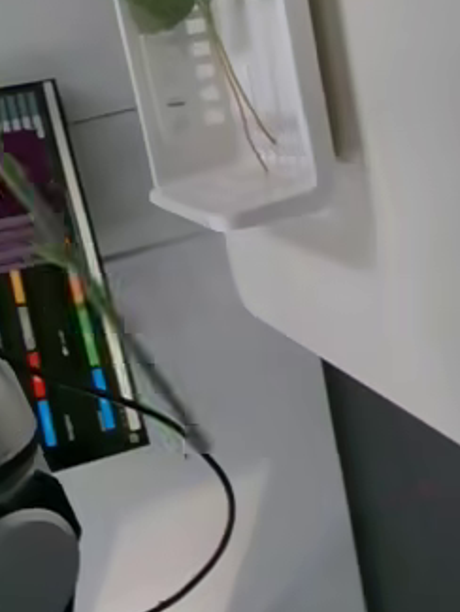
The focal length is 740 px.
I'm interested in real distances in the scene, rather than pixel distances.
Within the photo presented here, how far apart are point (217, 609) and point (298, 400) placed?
835 millimetres

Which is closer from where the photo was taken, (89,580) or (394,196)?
(394,196)

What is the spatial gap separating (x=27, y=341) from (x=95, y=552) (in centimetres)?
98.9

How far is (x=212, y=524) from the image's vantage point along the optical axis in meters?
2.76

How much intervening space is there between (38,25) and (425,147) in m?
1.89

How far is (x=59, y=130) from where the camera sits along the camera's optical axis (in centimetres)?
210.0

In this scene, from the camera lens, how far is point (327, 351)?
0.79 metres

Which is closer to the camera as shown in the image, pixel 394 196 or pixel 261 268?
pixel 394 196

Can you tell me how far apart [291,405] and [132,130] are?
1153 mm

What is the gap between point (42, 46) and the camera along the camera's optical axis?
2.12m

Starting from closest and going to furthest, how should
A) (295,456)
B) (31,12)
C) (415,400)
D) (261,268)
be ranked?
(415,400) < (261,268) < (31,12) < (295,456)

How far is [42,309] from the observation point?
6.546 ft

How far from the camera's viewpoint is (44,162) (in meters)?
2.09

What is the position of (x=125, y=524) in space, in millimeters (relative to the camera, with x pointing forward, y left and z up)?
(2633, 360, -742)

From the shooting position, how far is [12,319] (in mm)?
1977

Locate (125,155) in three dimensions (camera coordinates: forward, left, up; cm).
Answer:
(227.3, 32.7, 47.3)

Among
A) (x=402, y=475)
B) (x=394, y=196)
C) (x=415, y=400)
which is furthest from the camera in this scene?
(x=402, y=475)

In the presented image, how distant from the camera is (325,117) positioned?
0.59 meters

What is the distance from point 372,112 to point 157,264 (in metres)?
1.89

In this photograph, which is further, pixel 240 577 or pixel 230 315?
pixel 240 577

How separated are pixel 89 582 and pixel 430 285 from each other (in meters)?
2.38

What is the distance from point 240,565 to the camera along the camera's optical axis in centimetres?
285.2

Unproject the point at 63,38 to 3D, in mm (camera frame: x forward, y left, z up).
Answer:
(2131, 500, 803)
